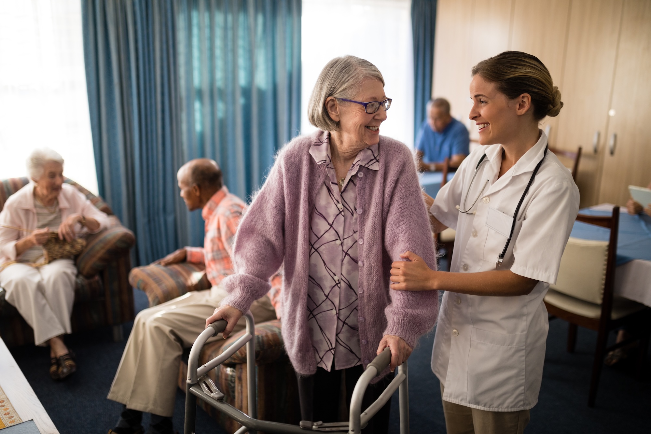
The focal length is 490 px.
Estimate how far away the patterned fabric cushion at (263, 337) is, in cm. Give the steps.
Edge pixels: (219, 352), (282, 336)
Physical size ≈ 24.2 cm
Size in the image = sqrt((282 - 219)^2 + (352 - 336)^2) = 65 px
Distance from the camera = focal length * physical size / size in the image = 490 * 24.2 / 65 = 182.4 cm
